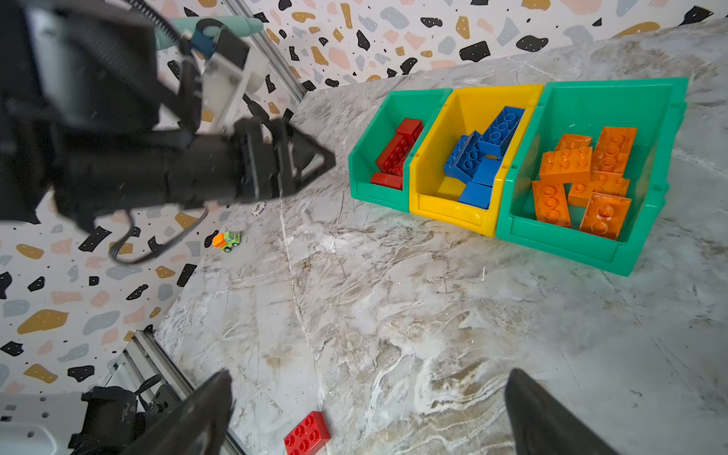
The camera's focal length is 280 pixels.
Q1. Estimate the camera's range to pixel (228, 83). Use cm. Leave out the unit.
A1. 24.7

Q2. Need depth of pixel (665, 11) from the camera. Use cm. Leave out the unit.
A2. 38.3

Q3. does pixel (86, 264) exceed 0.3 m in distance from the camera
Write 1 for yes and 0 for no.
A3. 1

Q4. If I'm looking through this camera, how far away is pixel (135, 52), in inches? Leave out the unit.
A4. 6.3

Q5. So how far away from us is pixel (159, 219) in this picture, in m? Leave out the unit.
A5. 0.657

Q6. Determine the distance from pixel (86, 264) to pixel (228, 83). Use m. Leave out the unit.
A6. 0.583

